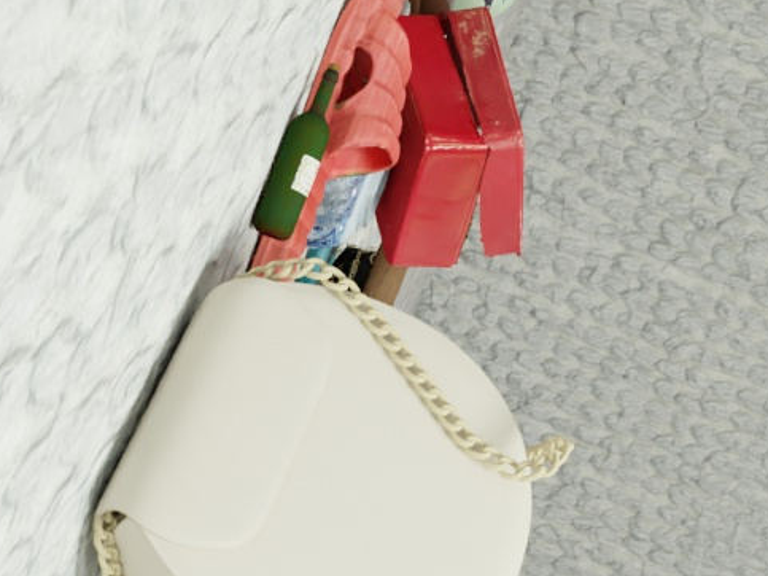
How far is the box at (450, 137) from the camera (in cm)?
106.0
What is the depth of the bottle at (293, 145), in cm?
84.5
